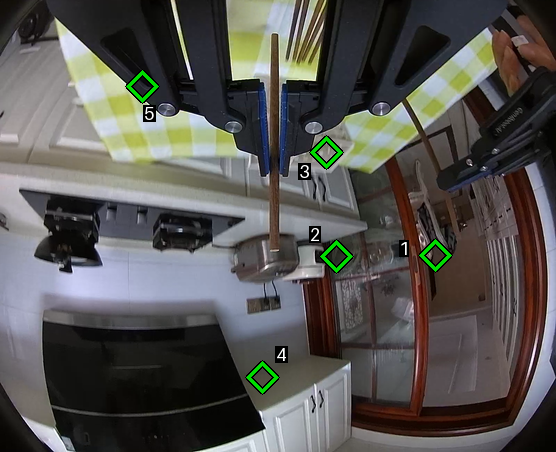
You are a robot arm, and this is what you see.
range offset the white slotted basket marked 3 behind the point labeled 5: 303 mm
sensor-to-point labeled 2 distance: 1548 mm
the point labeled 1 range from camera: 4366 mm
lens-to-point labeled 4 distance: 1038 mm
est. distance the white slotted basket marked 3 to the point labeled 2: 1305 mm
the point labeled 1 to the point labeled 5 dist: 6055 mm
